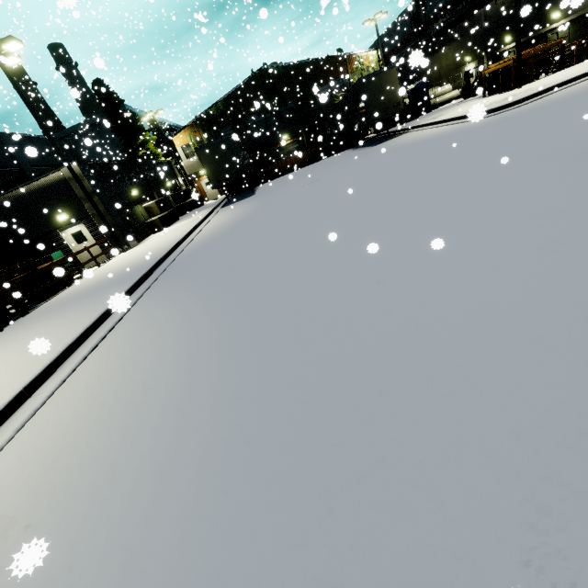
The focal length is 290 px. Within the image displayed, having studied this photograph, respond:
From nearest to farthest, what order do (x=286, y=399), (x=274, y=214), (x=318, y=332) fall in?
(x=286, y=399) < (x=318, y=332) < (x=274, y=214)

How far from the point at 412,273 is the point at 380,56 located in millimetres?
38165

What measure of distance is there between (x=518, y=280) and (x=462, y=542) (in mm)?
2539

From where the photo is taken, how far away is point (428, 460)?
1865mm

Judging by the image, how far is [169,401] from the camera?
3.38m

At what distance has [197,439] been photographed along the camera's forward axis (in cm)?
272

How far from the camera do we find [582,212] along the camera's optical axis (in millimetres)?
3703

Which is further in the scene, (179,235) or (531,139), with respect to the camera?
(179,235)

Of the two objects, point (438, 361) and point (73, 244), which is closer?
point (438, 361)

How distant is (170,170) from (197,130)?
697cm

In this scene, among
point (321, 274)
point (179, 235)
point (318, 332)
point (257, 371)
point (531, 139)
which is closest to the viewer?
point (257, 371)

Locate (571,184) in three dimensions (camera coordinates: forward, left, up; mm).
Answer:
(4535, -4273, 1694)

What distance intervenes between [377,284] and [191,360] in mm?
2733

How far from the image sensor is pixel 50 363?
5.25 m

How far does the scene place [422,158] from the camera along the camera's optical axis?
35.0ft

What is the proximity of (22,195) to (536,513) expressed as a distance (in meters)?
22.3

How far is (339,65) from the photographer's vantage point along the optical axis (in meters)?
31.6

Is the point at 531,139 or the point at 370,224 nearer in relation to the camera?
the point at 370,224

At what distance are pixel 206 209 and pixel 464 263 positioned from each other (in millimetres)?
21617

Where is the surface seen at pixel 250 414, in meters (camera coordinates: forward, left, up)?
(2.75, 0.41, -1.13)

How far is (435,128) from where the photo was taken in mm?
17391

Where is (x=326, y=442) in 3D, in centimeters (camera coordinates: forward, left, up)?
(223, -25, -113)

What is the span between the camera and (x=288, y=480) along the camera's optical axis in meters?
2.08
